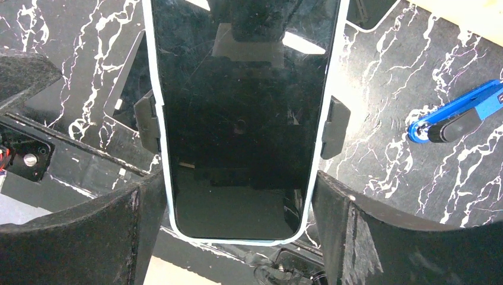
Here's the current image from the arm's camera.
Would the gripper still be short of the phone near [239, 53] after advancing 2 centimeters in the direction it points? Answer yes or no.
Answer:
No
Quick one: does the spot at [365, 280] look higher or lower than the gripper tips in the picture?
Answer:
Lower
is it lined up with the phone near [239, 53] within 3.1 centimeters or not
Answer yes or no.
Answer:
No
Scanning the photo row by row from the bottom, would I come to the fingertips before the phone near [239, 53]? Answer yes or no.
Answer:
Yes
